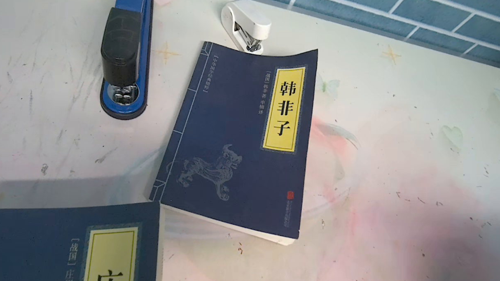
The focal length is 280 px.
For a 0.06 m opening, is the yellow title label at <290, 77> narrow enough? Return a boolean.
=> True
